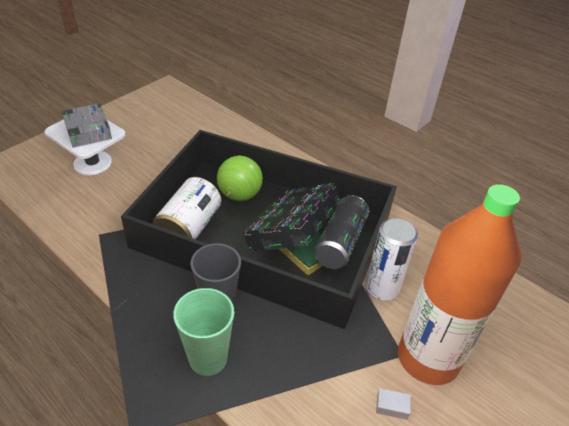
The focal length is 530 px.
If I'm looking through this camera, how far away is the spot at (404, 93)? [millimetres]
The depth is 2483 mm.
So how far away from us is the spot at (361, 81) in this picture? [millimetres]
The depth is 2866 mm.
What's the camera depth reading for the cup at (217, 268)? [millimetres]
Looks like 797 mm.
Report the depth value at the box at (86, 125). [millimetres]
It's roughly 945 mm from the lens.
